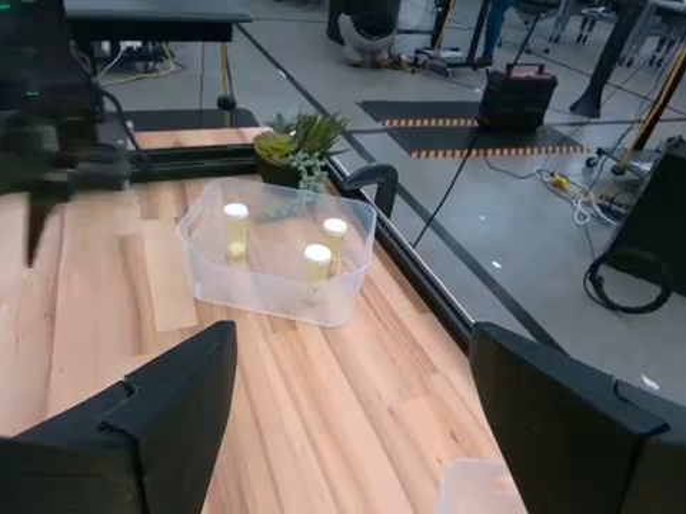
Projected onto the approach axis, the distance from the fingertips to the bottle near column 235, row 209 comes to 425 mm.
Along where the gripper points, the separation between its tips and the white cap near column 316, row 252 is 358 mm.
Measured left/right from the fingertips, the bottle near column 235, row 209 sits 105 mm left.
Laterally, the white cap near column 316, row 252 lies away from the gripper tips by 11 mm left.
